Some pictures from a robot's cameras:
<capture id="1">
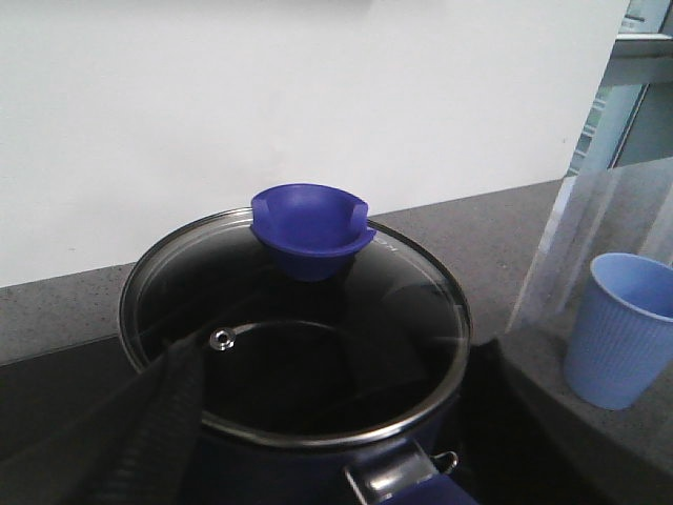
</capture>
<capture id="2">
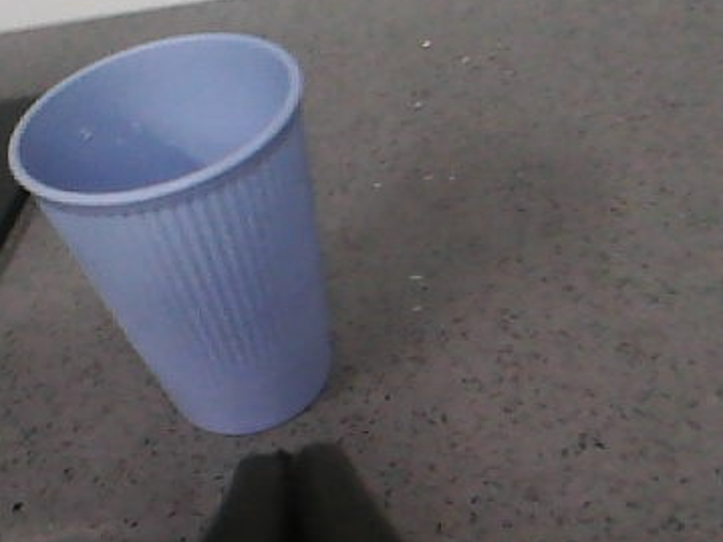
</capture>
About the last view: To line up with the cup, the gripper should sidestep left.
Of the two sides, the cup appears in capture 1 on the right.
